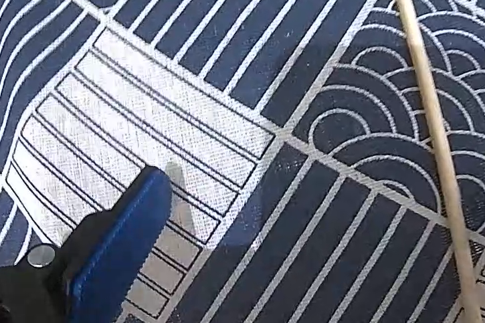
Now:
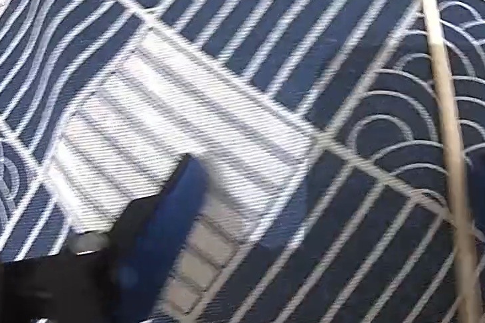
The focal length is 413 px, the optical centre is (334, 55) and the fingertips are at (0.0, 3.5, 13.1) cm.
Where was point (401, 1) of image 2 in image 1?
out of view
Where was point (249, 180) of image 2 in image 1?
[210, 178]
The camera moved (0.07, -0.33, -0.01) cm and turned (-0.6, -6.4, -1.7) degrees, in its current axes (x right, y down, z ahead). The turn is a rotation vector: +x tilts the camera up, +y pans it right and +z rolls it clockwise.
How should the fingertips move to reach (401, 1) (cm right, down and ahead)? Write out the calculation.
In image 1: out of view, so can't triangulate
Estimated depth ≈ 14.1 cm
Right of the camera = (x - centre x) · depth / focal length = (401 - 334) · 14.1 / 413 = 2.3 cm
Down from the camera = (y - centre y) · depth / focal length = (1 - 55) · 14.1 / 413 = -1.8 cm
Offset = (right, down, depth) - fingertips = (2.3, -1.8, 14.1) - (0.0, 3.5, 13.1) = (2.3, -5.3, 1.0) cm
Between the fingers? no
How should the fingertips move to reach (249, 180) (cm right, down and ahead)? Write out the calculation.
In image 1: (210, 178)
Lens distortion: too large to triangulate
Estimated depth ≈ 12.0 cm
Right of the camera ≈ -2.6 cm
Down from the camera ≈ 3.8 cm
Offset = (right, down, depth) - fingertips = (-2.6, 3.8, 12.0) - (0.0, 3.5, 13.1) = (-2.6, 0.3, -1.1) cm
Between the fingers? maybe
